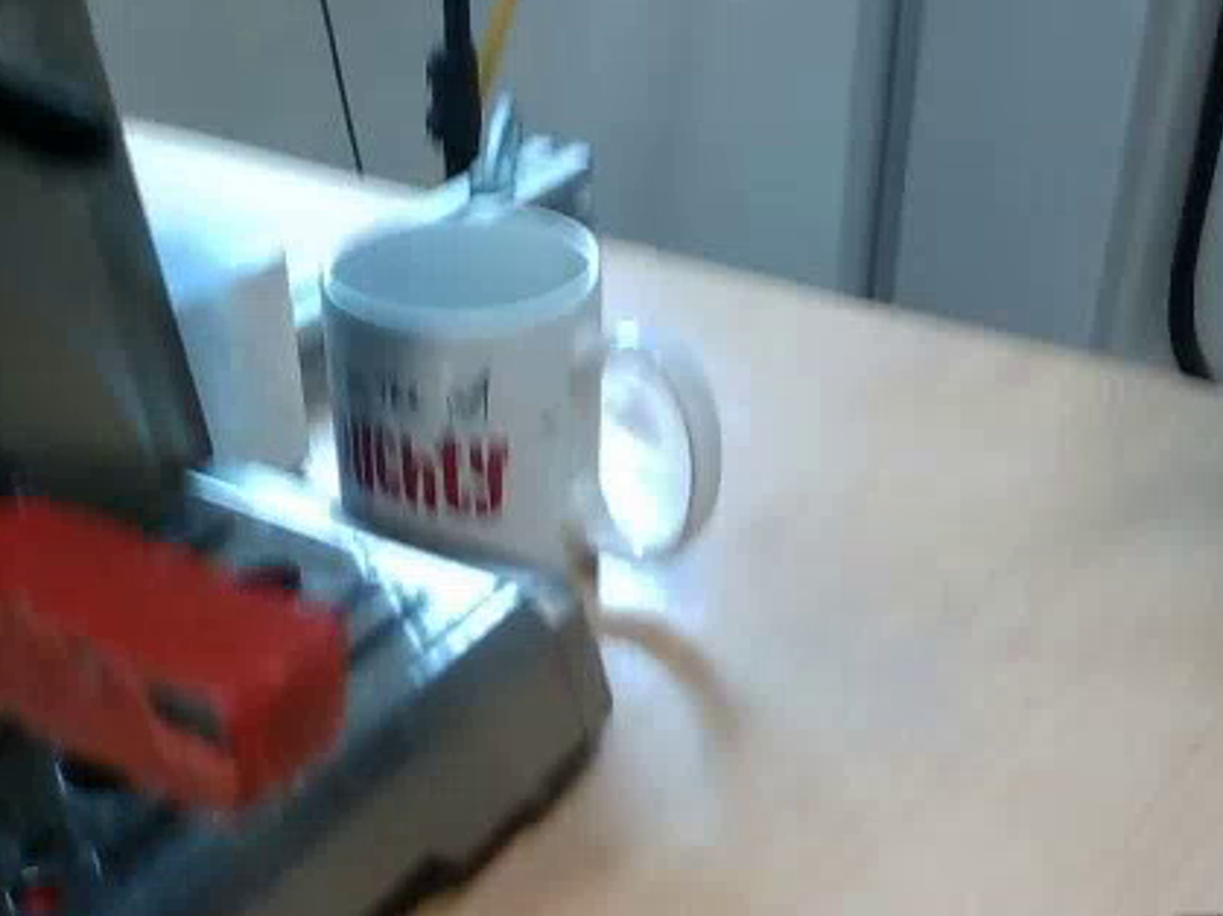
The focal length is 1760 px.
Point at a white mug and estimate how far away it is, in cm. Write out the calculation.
Position in the image: (480, 380)
Opposite edges: (333, 413), (701, 371)
Span in the image = sqrt((701 - 333)^2 + (413 - 371)^2) = 370 px
Real span ≈ 10.5 cm
Distance from the camera = focal length * real span / span in the image = 1760 * 10.5 / 370 = 49.9 cm
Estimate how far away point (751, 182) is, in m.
1.455
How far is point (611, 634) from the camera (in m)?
0.517
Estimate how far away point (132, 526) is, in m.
0.464
